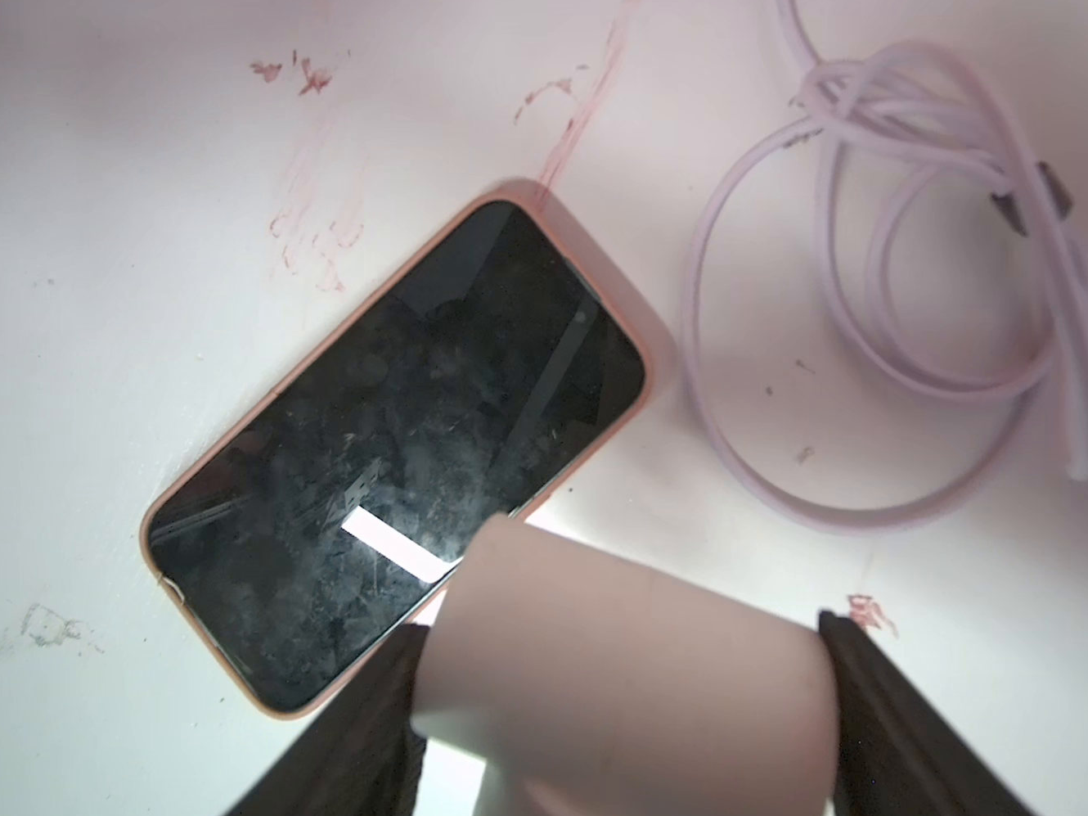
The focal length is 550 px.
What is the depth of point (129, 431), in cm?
17.1
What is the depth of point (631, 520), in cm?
16.8
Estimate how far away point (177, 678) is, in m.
0.170
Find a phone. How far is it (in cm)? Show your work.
Position in the image: (481, 375)
Edge pixels: (201, 632), (585, 278)
Span in the image = √((585 − 201)² + (632 − 278)²) = 522 px
Physical span ≈ 15.1 cm
Depth = focal length × physical span / span in the image = 550 × 15.1 / 522 = 15.9 cm
